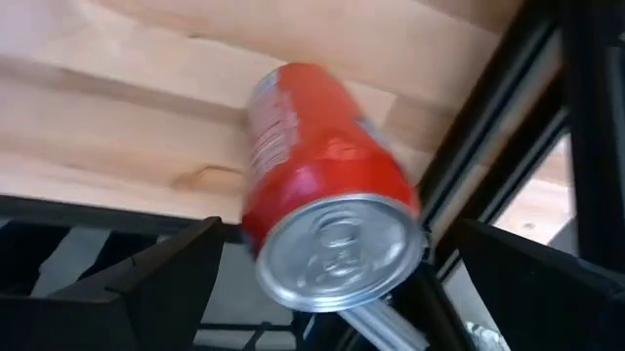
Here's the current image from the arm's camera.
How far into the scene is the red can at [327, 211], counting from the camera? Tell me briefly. 9.3 centimeters.
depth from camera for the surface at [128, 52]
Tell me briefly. 16.8 centimeters or so.
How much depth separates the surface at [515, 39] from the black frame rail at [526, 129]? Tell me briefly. 3.3 centimeters more distance.
